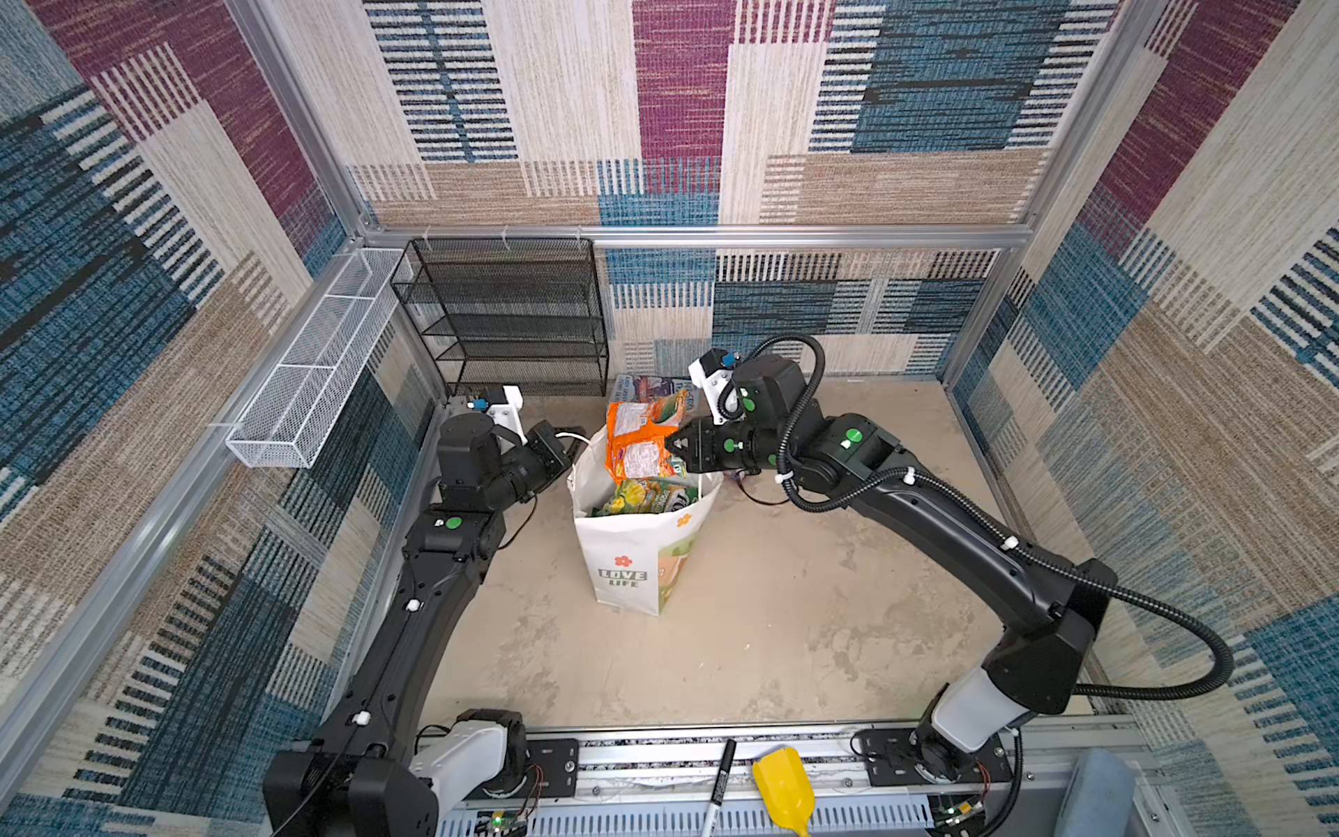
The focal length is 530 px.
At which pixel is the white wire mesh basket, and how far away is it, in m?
(345, 318), 0.861 m
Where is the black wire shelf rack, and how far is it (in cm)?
(475, 295), 107.2 cm
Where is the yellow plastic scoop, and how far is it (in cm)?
(784, 781), 73.3 cm
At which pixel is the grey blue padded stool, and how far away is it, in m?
(1100, 798), 0.695 m
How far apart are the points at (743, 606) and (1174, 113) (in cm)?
92.7
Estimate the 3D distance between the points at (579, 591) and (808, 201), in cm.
79.8
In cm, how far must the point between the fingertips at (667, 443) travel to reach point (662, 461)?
2.6
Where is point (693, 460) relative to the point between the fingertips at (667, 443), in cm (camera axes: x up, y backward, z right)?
-1.9, 9.7, 3.2
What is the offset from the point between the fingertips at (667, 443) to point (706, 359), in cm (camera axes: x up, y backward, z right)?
10.4, 6.3, 4.9
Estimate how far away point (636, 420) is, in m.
0.749
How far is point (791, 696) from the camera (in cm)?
81.0
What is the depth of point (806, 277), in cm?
108.8
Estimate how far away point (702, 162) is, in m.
0.893
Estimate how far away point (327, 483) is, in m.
0.857
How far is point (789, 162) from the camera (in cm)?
89.5
